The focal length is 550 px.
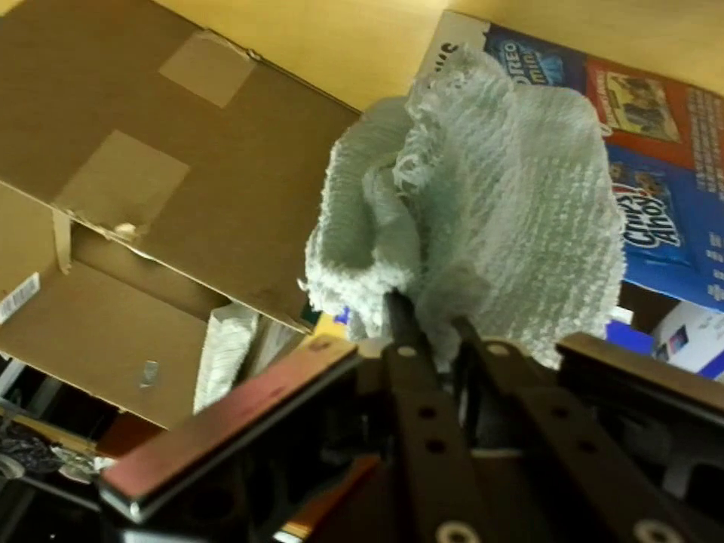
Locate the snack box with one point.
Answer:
(683, 210)

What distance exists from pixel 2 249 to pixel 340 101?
0.430 m

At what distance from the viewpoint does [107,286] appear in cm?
82.8

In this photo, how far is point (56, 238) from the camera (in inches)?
29.14

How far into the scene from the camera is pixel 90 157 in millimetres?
426

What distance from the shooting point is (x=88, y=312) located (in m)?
0.799

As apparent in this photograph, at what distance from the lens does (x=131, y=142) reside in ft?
1.470

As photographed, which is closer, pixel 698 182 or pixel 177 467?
pixel 177 467

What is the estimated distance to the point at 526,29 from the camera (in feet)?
1.527

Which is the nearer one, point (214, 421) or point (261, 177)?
point (214, 421)

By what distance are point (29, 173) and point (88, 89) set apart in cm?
10.0

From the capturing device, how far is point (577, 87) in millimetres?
435

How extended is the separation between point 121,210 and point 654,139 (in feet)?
1.303

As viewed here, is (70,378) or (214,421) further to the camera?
(70,378)

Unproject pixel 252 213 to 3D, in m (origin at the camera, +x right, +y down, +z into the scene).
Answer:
(-0.093, -0.049, 0.460)

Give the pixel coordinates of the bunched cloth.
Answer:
(525, 196)

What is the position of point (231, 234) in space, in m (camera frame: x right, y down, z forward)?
(-0.106, -0.030, 0.443)

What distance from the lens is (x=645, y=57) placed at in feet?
1.494

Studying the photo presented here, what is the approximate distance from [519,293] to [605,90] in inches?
13.23
